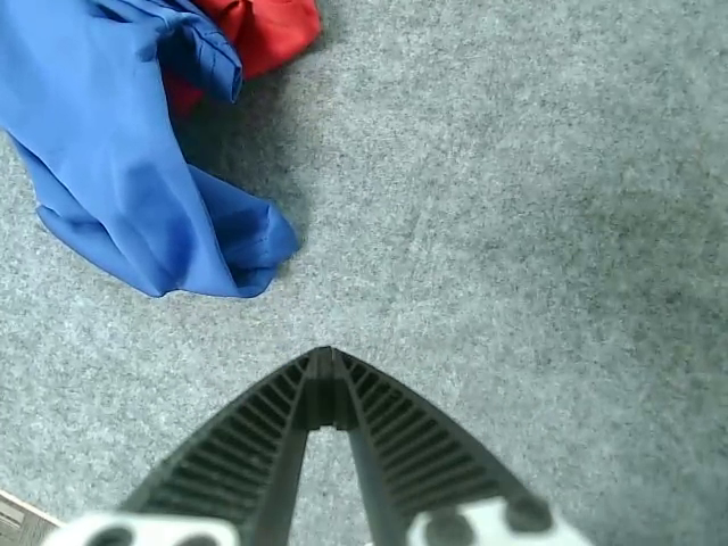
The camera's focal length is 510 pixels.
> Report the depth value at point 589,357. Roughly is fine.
Point 589,357 is at a depth of 0.26 metres.
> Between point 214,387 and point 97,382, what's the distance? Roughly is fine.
Measured point to point, point 214,387 and point 97,382 are 0.07 metres apart.
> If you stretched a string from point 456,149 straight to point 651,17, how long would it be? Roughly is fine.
The estimated distance from point 651,17 to point 456,149 is 0.12 metres.
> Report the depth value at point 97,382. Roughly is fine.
The depth of point 97,382 is 0.31 metres.
